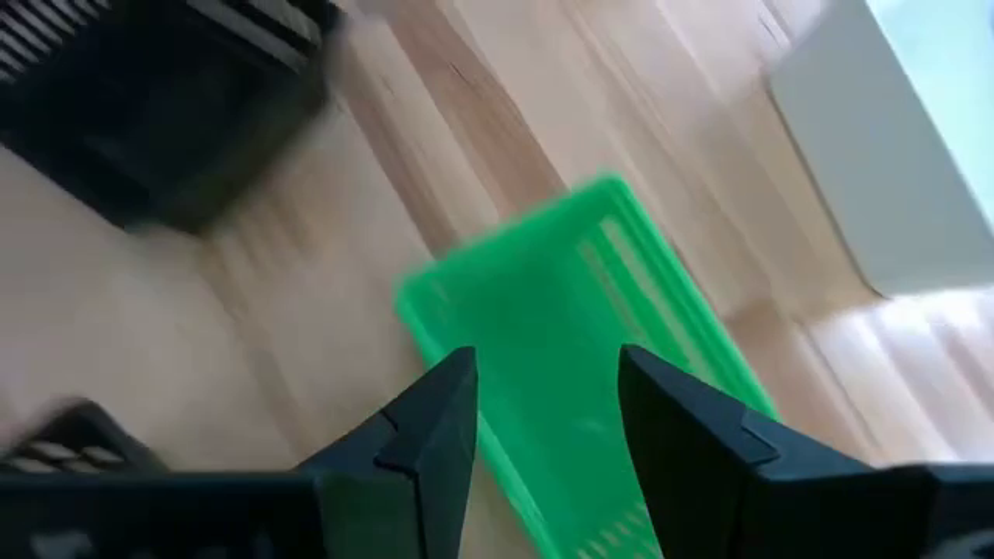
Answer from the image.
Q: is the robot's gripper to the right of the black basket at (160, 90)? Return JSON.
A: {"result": true}
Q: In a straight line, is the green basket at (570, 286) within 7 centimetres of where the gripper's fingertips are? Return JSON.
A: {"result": false}
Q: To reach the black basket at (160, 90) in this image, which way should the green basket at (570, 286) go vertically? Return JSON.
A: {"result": "up"}
